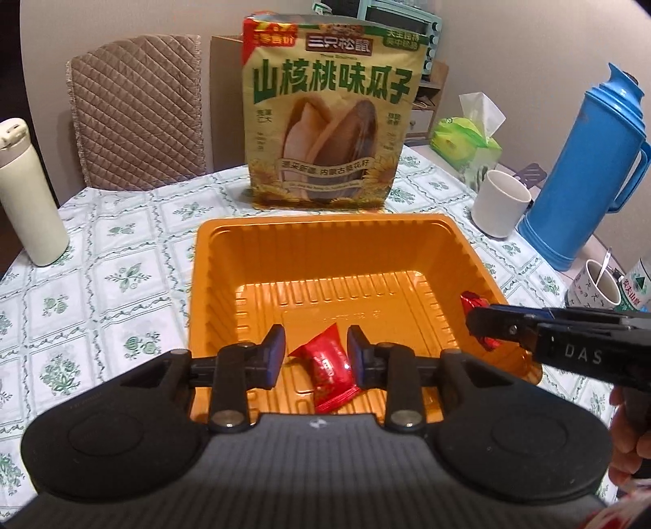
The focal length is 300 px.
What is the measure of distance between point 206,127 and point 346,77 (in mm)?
1007

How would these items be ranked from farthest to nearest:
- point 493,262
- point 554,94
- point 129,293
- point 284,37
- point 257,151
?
1. point 554,94
2. point 493,262
3. point 257,151
4. point 129,293
5. point 284,37

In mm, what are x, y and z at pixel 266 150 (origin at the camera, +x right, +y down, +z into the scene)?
(-59, -123, 331)

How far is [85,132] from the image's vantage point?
662mm

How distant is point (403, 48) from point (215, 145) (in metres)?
1.055

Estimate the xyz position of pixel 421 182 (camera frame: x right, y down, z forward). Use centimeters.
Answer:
(18.6, -13.7, 51.4)

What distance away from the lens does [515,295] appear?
347 millimetres

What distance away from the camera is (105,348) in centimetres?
22.8

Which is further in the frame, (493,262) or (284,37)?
(493,262)

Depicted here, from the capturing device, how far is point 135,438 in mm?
46

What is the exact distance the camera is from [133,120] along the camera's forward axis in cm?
74.7

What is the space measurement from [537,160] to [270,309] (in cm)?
113.1

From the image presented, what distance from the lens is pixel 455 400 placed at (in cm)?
6.8

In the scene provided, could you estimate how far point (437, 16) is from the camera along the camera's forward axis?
95.3 centimetres

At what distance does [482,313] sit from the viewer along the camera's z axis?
0.551 ft

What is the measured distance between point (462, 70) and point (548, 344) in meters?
1.322

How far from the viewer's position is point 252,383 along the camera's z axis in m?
0.092

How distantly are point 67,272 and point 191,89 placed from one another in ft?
2.490

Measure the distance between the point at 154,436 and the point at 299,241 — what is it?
0.256 metres

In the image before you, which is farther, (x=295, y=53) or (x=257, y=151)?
(x=257, y=151)

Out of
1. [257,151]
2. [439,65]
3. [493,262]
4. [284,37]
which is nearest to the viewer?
[284,37]

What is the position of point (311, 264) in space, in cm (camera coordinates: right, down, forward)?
(-0.6, 0.7, 31.7)

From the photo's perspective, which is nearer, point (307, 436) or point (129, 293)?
point (307, 436)
